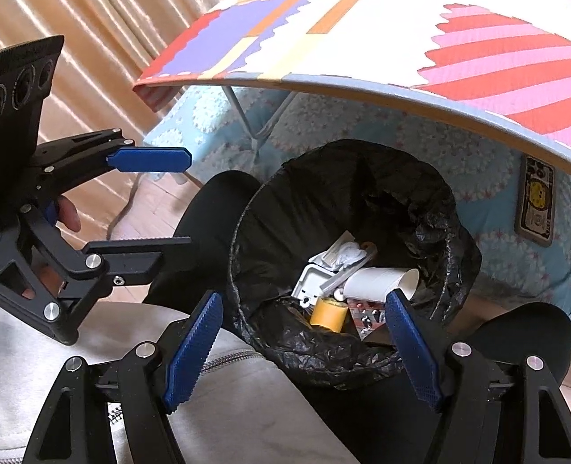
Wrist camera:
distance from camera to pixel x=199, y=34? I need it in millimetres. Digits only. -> 333
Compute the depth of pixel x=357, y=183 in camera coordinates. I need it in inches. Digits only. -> 11.9
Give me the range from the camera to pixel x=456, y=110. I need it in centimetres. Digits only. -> 13.2
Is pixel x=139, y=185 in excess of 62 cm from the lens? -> yes
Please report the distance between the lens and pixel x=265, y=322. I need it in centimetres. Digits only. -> 29.0
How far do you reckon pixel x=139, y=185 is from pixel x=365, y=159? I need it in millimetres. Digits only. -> 1516
